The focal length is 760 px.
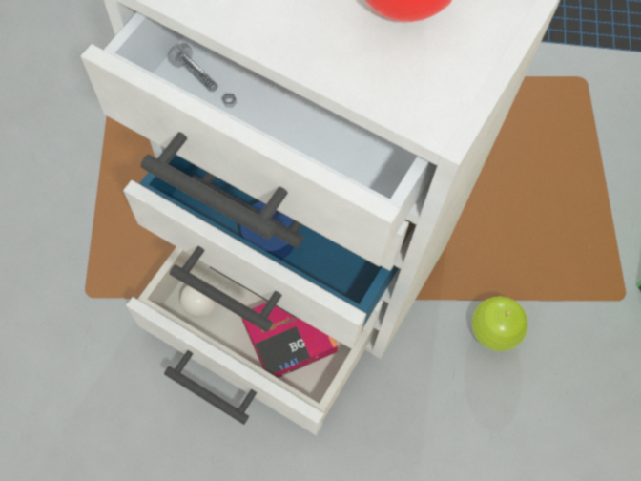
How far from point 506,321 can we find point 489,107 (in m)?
0.408

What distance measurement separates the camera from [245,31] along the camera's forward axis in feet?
1.634

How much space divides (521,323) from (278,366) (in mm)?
271

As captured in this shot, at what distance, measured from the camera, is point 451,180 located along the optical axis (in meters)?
0.481

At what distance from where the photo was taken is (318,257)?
71.5 centimetres

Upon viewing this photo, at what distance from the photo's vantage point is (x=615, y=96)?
40.55 inches

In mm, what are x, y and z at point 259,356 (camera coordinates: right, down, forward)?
(-66, 126, 822)

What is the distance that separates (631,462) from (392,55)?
0.577m

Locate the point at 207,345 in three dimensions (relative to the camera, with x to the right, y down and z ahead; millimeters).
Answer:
(-117, 109, 783)

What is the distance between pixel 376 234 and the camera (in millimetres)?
486

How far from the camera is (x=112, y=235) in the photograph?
0.923m

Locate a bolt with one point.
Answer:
(185, 59)

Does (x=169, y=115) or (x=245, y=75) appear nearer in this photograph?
(x=169, y=115)

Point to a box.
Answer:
(288, 343)

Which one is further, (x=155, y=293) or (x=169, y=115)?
(x=155, y=293)

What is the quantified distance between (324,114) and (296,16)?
9.0 cm

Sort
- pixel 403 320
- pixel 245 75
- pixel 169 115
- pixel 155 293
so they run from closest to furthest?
pixel 169 115 → pixel 245 75 → pixel 155 293 → pixel 403 320

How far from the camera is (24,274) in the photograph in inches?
35.40

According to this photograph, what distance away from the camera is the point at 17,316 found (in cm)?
87.8
